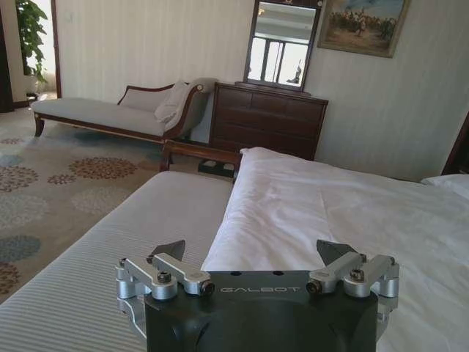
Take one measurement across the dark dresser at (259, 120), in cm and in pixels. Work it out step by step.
Physical size ≈ 112.5 cm
Edge pixels: (213, 115), (320, 127)
Size in pixels = √((320 − 213)² + (127 − 115)²) = 108 px
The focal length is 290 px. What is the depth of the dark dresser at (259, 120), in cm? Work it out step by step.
Depth = focal length × physical size ÷ size in pixels = 290 × 112.5 ÷ 108 = 302.1 cm
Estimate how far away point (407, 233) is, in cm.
94.4
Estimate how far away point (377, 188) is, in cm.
133.5
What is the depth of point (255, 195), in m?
1.078
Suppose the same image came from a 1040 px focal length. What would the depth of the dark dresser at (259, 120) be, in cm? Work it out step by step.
Depth = focal length × physical size ÷ size in pixels = 1040 × 112.5 ÷ 108 = 1083.3 cm
